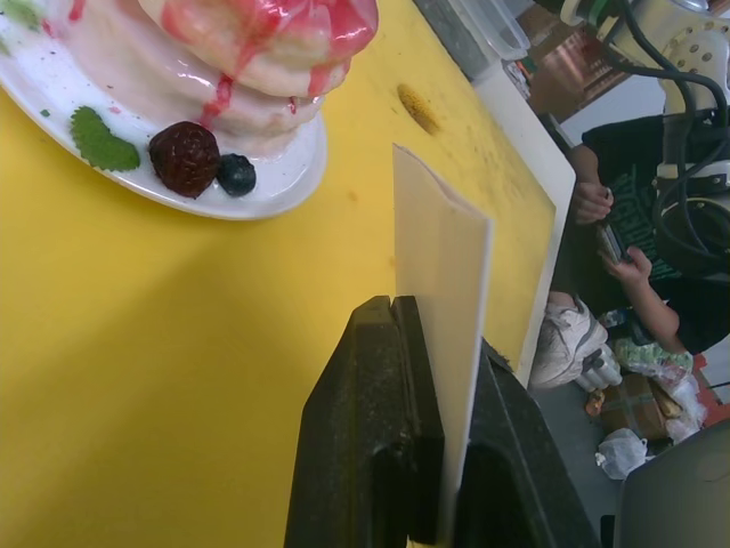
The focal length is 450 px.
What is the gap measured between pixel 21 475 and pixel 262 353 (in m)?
0.06

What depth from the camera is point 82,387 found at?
10.1 cm

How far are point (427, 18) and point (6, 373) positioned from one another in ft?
1.36

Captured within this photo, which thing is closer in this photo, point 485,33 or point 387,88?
point 387,88

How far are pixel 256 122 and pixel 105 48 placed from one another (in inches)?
1.58

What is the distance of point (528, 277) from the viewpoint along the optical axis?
0.32 m

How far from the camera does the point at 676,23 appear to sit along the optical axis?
0.34m

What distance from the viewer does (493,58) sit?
405 mm

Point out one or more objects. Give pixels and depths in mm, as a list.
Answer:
- seated person (621,227): 995 mm

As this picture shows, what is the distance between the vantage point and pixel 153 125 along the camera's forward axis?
119 mm

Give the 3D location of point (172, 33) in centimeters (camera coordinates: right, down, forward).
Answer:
(-4.6, -5.7, 10.4)

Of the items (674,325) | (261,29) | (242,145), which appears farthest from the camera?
(674,325)

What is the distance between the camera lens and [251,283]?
14.6cm

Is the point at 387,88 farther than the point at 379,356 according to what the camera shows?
Yes

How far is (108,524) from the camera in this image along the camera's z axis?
9.5cm

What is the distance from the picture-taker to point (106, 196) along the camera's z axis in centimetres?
12.5

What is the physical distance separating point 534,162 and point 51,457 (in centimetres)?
47.8

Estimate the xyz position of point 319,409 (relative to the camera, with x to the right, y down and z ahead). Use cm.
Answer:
(-0.7, 1.9, 6.4)
